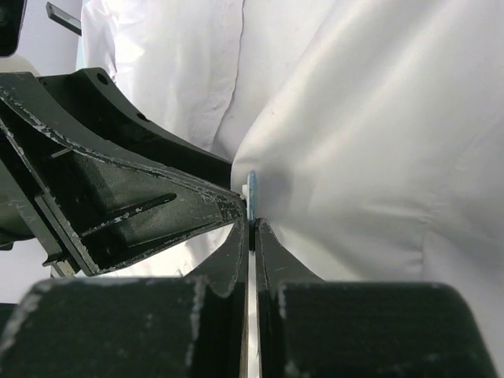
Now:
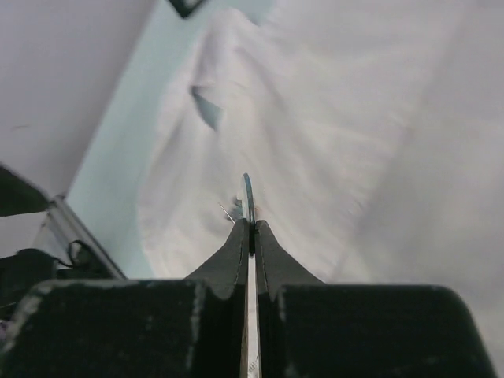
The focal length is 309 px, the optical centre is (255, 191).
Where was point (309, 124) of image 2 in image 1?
[178, 52]
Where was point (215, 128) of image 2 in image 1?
hidden
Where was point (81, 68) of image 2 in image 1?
hidden
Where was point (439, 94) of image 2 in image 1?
out of view
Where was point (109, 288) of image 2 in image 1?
on the gripper
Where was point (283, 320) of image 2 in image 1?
on the gripper
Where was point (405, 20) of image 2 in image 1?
out of view
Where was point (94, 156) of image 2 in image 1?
hidden
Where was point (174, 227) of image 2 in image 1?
hidden
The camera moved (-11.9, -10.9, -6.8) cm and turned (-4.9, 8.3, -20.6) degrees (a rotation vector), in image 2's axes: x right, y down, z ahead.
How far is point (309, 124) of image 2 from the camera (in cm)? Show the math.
In image 1: (178, 52)
Lens distortion: small
With the camera's turn undone = (178, 52) rotated by (4.9, -8.3, 20.6) degrees = (189, -15)
Disparity in y = -15 − 124 = -139 px
Pixels from centre = -15 − 191 = -206 px
Depth = (focal length × move down − pixels from centre × move ahead) ÷ disparity = (309 × (-10.9) − (-206) × (-6.8)) ÷ (-139) = (-3368.1 − 1400.8) ÷ (-139) = -4768.9 ÷ (-139) = 34.3 cm
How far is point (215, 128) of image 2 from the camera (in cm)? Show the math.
In image 1: hidden, so can't triangulate
Depth ≈ 42.7 cm
